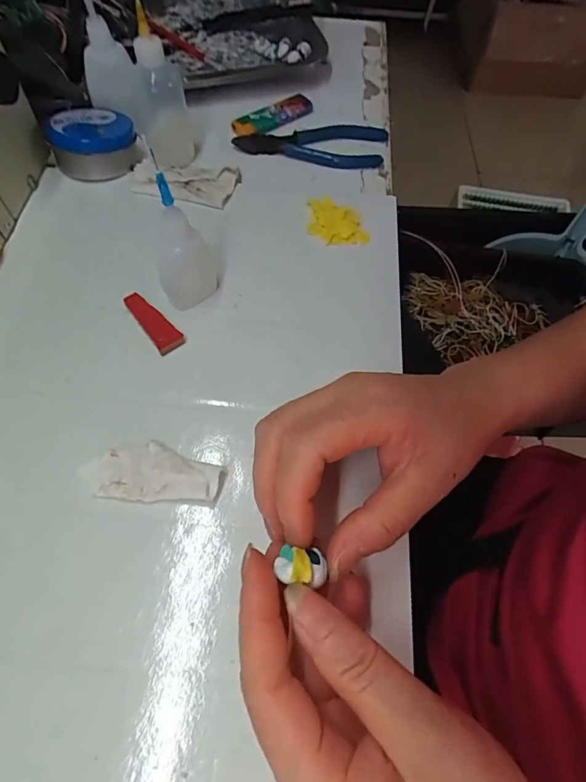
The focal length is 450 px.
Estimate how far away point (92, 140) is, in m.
0.348
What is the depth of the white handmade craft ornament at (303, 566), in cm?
17.5
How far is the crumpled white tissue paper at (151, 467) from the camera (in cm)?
24.2
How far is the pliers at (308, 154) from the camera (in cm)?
39.1
